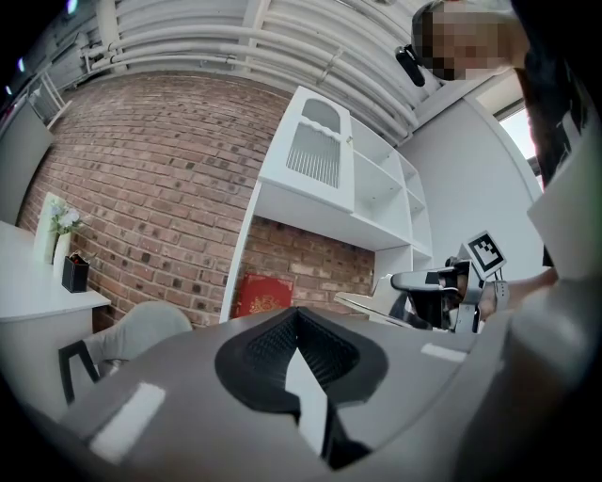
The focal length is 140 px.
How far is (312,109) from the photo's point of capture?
1.614 feet

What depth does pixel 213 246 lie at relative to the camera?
1.790 ft

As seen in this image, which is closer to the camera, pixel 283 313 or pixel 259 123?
pixel 283 313

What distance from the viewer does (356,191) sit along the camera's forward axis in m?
0.80

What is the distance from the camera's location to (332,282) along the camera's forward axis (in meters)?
0.73

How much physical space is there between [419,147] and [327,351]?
2.04 meters

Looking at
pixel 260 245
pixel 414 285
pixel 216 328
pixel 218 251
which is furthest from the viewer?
pixel 260 245

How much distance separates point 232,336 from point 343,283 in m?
0.78

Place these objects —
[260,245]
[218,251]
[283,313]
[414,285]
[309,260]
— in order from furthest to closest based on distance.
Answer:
[309,260], [260,245], [218,251], [414,285], [283,313]

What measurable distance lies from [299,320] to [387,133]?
1.89 m

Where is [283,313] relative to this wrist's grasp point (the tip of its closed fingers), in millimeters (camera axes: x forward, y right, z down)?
(-14, -19, 0)

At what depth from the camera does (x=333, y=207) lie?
42.0 cm

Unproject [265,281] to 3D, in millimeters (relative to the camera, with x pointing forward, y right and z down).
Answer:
(472, -114, 144)

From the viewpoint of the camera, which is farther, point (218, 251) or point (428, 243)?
point (428, 243)

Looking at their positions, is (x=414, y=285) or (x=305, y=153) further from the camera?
(x=305, y=153)

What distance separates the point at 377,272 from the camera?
0.73 metres

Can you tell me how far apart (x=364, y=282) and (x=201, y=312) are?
877 mm

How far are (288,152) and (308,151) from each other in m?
0.09

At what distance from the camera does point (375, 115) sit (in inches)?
41.68

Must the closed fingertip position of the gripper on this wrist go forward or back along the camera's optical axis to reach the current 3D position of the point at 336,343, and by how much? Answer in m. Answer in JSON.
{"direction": "back", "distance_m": 0.044}

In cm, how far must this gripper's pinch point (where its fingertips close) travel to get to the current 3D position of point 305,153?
44.8

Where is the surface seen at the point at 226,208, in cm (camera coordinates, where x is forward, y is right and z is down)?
(59.6, -32.9, -13.9)

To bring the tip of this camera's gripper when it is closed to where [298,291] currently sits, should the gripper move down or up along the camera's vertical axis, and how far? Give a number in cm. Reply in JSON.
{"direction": "down", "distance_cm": 19.5}

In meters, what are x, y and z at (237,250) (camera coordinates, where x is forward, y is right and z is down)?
(0.297, -0.135, 0.026)

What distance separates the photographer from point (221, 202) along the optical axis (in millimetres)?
591

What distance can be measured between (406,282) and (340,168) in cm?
41.4

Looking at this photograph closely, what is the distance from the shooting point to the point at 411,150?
4.098 ft
